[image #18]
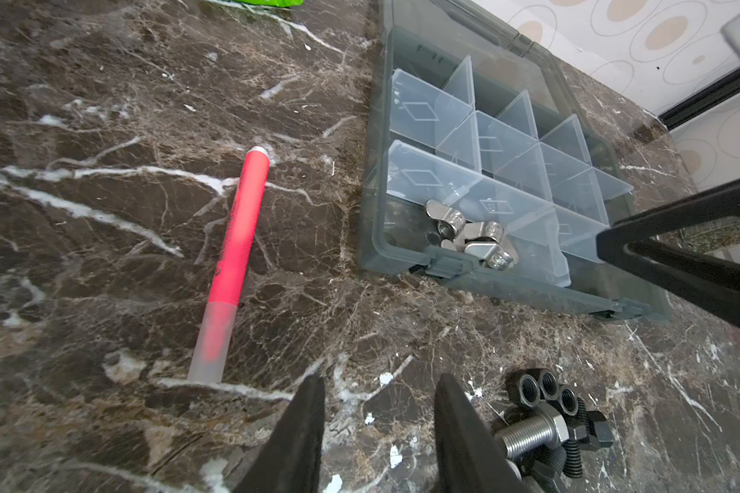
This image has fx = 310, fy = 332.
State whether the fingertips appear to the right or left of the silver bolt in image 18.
left
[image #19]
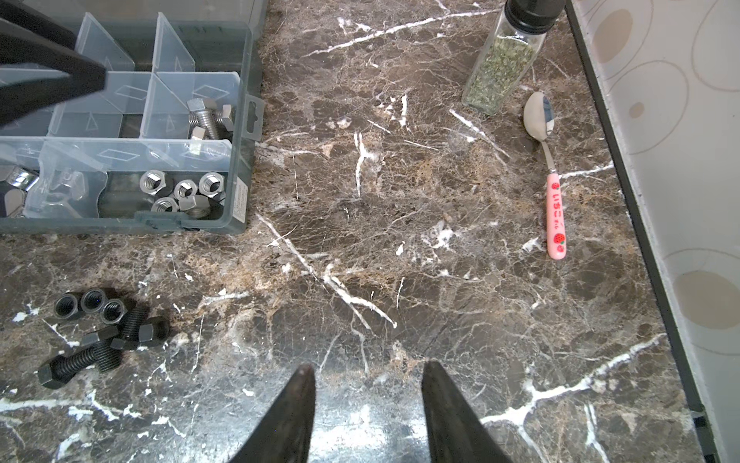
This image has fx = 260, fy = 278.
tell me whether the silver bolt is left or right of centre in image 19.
left
